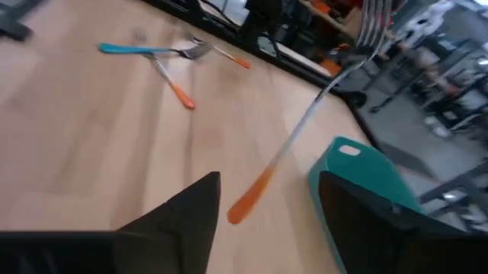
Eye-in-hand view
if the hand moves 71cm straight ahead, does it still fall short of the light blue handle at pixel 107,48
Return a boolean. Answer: false
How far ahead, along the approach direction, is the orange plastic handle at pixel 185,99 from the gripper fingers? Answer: approximately 28.2cm
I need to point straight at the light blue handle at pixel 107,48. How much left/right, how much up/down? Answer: left 21.6cm; up 5.3cm
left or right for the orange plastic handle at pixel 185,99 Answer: left
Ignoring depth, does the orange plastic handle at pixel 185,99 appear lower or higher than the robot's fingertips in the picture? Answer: higher
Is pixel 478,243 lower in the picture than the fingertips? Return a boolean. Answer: true
